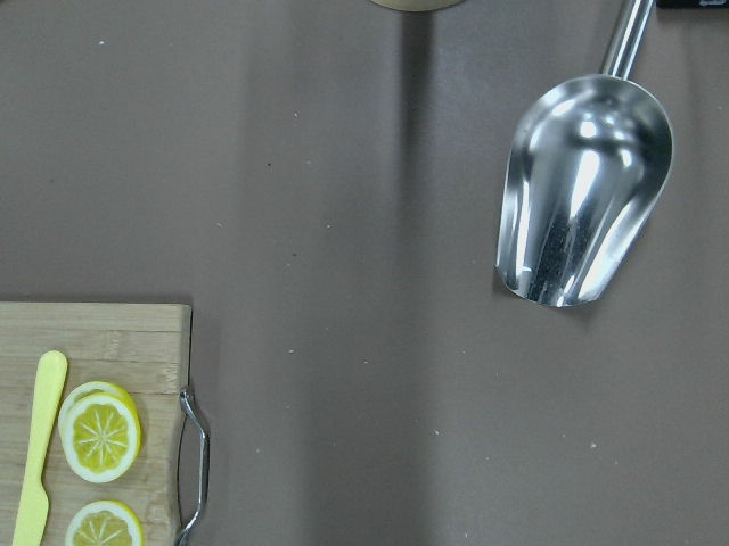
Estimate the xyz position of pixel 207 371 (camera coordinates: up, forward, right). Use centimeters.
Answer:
(-7.5, 39.3, -11.8)

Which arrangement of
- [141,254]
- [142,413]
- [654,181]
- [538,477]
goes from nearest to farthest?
[654,181] < [538,477] < [142,413] < [141,254]

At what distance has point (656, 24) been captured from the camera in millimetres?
373

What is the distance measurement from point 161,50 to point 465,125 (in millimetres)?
254

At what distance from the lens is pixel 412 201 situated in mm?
385

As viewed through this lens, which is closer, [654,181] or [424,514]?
[654,181]

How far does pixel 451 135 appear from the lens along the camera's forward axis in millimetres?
386

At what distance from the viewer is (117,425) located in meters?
0.36

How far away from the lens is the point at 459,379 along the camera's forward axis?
0.37 meters

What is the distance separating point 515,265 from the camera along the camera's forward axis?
352 millimetres

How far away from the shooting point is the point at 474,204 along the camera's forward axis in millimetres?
378

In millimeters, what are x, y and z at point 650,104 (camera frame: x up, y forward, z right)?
(105, 331, 179)

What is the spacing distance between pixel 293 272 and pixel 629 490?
0.27m

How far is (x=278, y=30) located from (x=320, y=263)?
189 mm

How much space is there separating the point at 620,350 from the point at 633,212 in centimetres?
9.3

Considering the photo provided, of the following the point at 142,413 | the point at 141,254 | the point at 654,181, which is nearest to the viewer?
the point at 654,181

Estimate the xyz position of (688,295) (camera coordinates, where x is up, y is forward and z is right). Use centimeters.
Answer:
(-1.6, 35.1, 21.5)

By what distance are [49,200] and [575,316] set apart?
1.366 feet

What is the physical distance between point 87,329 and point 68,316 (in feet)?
0.06

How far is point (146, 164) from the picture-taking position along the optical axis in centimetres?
41.9

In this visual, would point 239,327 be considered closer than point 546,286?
No

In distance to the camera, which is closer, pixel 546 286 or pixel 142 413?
pixel 546 286

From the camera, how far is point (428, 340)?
372mm
